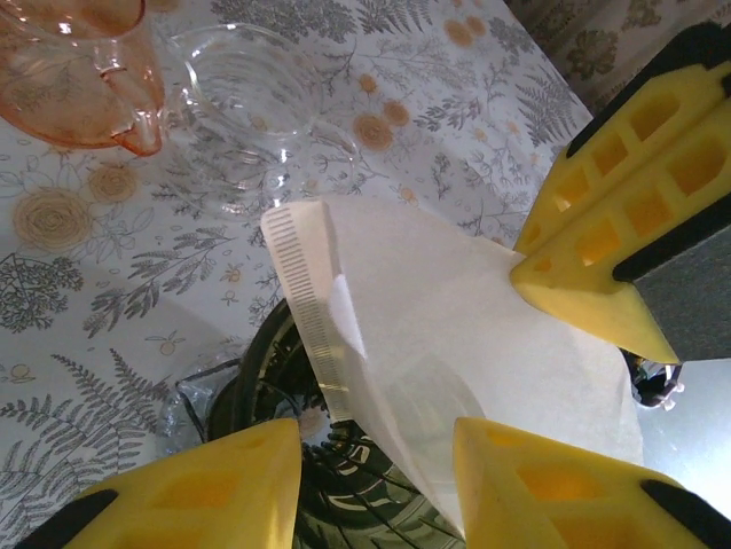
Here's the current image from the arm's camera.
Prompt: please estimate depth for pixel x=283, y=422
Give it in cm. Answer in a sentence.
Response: In camera coordinates, pixel x=283, y=422 has a depth of 8.8 cm.

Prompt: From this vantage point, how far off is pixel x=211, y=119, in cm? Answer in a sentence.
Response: In camera coordinates, pixel x=211, y=119 has a depth of 34.1 cm.

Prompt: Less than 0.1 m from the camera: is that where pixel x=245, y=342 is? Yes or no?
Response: no

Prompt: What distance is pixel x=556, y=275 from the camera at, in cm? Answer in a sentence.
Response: Seen from the camera, pixel x=556, y=275 lies at a depth of 10.5 cm.

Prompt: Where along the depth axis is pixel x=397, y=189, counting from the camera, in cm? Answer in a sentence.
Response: The depth of pixel x=397, y=189 is 40.2 cm.

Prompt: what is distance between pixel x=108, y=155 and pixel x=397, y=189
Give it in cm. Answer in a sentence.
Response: The direct distance between pixel x=108, y=155 and pixel x=397, y=189 works out to 22.6 cm.

